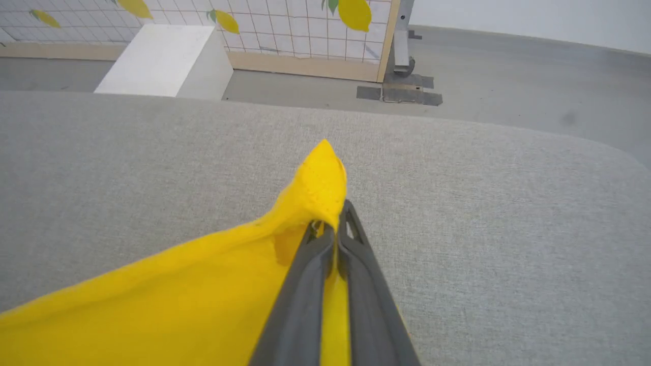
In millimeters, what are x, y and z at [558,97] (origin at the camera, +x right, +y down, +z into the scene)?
(681, -249, 718)

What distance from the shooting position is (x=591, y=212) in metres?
0.211

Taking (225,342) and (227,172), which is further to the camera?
(227,172)

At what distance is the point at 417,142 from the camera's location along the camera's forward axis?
0.816 feet

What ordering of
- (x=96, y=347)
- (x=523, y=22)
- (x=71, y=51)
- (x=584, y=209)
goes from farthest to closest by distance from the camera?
(x=71, y=51) → (x=523, y=22) → (x=584, y=209) → (x=96, y=347)

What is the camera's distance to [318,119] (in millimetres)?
265

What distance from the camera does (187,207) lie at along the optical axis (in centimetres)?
20.5

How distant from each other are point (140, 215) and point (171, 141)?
0.254 feet

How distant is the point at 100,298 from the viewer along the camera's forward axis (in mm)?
182

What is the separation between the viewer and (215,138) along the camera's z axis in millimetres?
244

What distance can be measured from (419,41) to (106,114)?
2.887 feet

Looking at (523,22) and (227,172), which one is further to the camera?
(523,22)

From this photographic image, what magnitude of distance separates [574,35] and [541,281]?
94.0 centimetres

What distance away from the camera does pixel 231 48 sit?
718 mm

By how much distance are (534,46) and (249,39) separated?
874 mm

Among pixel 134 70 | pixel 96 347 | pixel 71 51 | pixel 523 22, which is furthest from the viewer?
pixel 71 51

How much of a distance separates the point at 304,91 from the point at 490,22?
1.917 feet

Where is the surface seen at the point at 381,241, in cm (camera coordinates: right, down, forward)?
(4.2, 4.6, 19.3)

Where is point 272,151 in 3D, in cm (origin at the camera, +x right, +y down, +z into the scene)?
(-5.0, -2.8, 23.5)

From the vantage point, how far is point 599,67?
0.763 metres

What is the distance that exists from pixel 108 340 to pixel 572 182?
40.6 centimetres

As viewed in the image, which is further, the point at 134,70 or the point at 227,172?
the point at 134,70

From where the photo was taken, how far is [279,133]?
0.819 feet
